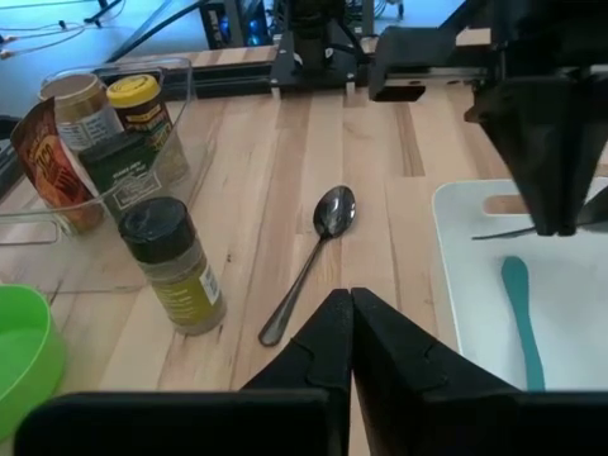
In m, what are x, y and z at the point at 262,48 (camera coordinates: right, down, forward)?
(-0.074, -0.323, 0.745)

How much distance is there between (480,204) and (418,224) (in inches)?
3.31

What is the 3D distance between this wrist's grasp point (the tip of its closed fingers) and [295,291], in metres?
0.234

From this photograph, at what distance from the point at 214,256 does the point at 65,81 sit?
0.783 feet

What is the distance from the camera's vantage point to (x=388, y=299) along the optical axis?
0.326 m

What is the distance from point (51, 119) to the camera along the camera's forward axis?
15.27 inches

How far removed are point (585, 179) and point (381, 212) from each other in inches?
8.41

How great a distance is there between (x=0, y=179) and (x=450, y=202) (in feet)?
1.691

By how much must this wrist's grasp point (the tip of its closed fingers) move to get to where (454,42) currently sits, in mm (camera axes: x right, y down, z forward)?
(55, -104, 75)

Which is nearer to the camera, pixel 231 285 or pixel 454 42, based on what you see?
pixel 454 42

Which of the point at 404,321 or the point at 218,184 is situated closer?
the point at 404,321

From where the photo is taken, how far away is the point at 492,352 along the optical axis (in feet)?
0.913

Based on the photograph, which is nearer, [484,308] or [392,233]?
[484,308]

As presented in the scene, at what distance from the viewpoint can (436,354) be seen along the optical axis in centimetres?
6.9

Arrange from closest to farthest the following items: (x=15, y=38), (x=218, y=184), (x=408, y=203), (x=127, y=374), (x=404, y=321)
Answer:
(x=404, y=321) < (x=127, y=374) < (x=408, y=203) < (x=218, y=184) < (x=15, y=38)

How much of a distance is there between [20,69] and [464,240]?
415.5 centimetres

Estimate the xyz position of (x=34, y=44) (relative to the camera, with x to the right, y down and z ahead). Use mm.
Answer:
(-2426, -1652, 3761)

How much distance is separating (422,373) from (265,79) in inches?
24.05

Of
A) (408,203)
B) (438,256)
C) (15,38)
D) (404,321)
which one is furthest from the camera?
(15,38)

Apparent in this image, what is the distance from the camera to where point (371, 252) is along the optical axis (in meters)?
0.364

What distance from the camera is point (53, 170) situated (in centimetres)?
38.8

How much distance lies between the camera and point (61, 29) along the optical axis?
13.017ft

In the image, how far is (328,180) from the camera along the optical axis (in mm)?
445

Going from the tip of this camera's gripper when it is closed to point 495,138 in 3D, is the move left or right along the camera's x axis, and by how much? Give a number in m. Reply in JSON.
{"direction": "right", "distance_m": 0.094}

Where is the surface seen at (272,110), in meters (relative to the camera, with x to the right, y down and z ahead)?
(-0.043, -0.163, 0.575)

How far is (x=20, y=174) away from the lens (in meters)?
0.524

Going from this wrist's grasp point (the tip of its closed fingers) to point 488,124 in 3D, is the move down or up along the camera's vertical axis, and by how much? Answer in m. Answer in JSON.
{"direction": "up", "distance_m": 0.078}
